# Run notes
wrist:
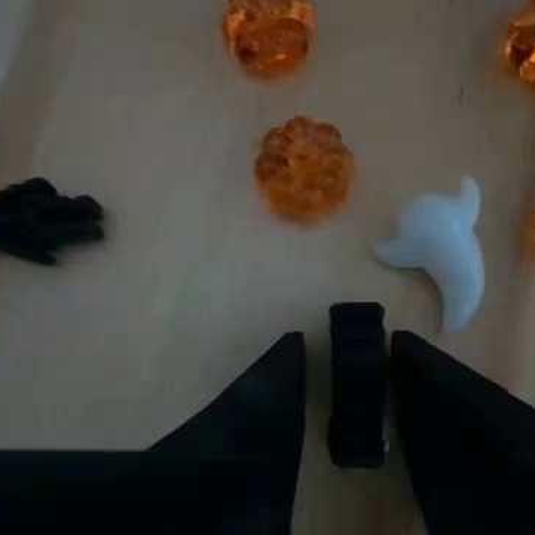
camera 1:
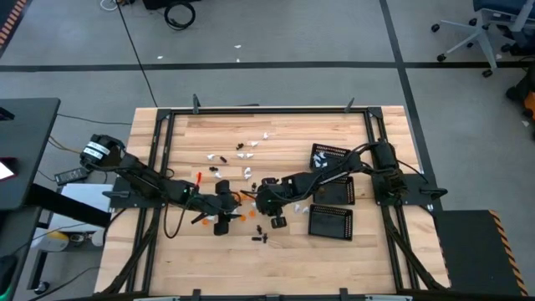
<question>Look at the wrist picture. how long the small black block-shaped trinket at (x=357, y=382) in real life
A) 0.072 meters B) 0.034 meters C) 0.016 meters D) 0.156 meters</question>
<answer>B</answer>
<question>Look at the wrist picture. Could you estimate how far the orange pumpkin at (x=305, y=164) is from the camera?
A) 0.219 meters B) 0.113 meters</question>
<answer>B</answer>
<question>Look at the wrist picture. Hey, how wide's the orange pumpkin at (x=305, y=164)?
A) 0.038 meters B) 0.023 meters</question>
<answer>B</answer>
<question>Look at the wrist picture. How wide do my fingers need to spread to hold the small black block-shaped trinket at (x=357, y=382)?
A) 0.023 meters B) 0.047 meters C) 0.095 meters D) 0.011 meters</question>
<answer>D</answer>
